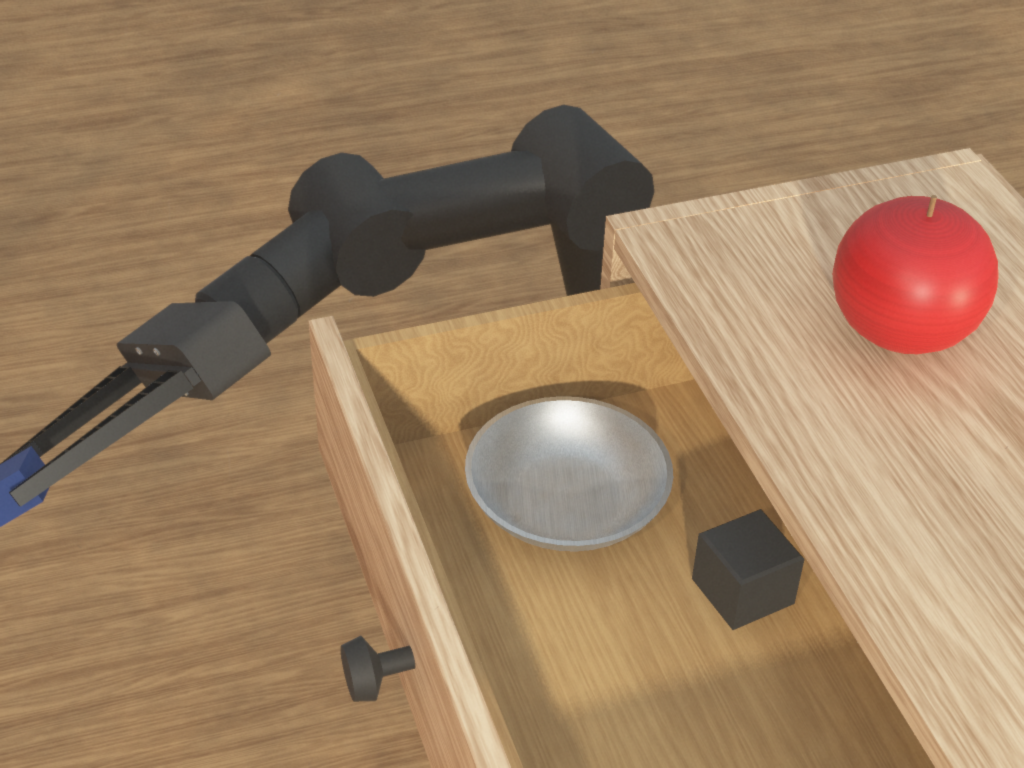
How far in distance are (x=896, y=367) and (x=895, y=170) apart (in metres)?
0.157

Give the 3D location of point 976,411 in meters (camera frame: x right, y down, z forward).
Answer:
(0.206, 0.012, 0.710)

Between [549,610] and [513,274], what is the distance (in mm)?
891

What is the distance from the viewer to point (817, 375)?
2.377 feet

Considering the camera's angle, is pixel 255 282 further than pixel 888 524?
Yes

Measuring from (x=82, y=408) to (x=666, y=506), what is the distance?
0.385 metres

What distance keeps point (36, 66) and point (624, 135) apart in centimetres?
69.4

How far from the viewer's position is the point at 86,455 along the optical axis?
0.894m

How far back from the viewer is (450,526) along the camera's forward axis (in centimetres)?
78.6

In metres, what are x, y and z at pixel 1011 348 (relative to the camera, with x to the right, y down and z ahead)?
(0.231, -0.016, 0.742)

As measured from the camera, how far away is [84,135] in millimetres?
1776

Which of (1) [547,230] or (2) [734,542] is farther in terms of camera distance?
(1) [547,230]

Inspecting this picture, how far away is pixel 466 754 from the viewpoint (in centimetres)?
59.9

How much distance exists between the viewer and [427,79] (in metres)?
1.877

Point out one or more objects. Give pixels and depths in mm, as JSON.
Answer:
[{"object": "cube", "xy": [747, 569], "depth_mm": 724}]

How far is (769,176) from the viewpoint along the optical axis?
1.749m

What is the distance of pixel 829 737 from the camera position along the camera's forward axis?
700mm

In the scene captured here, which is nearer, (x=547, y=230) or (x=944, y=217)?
(x=944, y=217)
